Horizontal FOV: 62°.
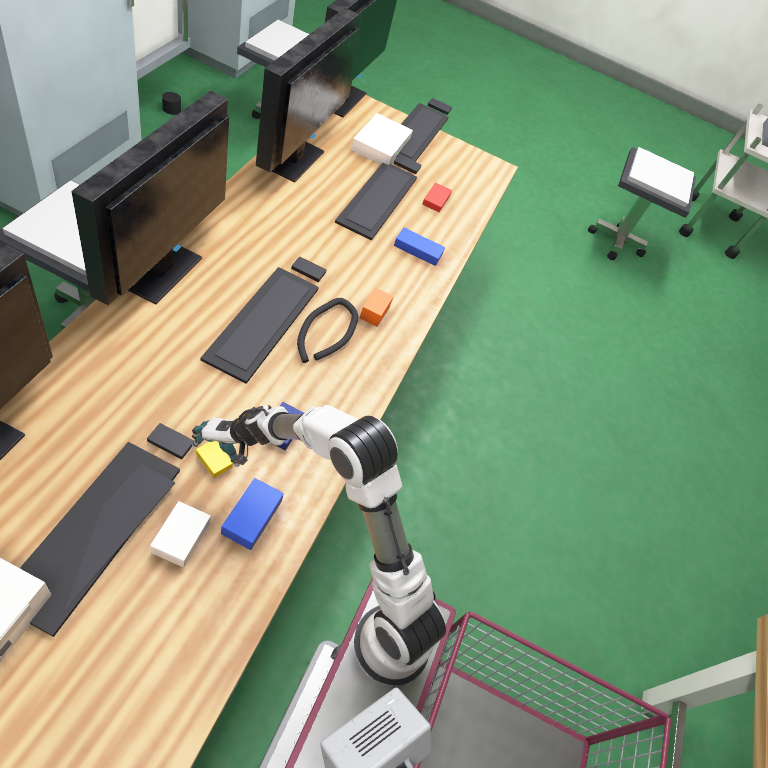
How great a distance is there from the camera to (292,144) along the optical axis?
233.0 centimetres

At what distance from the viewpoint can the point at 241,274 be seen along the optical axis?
2.180 metres

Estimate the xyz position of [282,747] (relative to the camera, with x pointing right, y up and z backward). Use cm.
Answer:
(-30.5, -109.3, -192.6)

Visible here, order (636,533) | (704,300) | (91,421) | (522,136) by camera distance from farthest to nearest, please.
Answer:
(522,136)
(704,300)
(636,533)
(91,421)

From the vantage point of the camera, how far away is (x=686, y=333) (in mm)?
3760

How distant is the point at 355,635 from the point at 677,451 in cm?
235.0

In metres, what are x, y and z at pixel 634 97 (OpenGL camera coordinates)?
(2.122, 2.427, -5.426)

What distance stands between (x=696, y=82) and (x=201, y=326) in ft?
16.992

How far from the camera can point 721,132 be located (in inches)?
213.89

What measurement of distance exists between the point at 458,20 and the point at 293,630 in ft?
17.081

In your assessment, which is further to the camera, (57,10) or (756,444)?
(756,444)

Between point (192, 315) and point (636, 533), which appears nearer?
point (192, 315)

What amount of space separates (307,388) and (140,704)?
943mm

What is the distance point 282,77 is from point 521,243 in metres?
2.173

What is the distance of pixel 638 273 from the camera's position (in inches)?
157.09

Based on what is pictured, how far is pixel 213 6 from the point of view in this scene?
385.7cm

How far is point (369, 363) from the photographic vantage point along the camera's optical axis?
6.848 feet

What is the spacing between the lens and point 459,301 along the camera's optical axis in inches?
136.16

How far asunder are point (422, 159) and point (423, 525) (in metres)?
1.586

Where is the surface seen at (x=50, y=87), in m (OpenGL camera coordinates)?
(-1.360, 1.209, -2.613)

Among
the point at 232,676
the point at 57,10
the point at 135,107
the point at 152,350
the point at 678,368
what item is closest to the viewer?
the point at 232,676

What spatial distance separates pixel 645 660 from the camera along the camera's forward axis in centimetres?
252.0
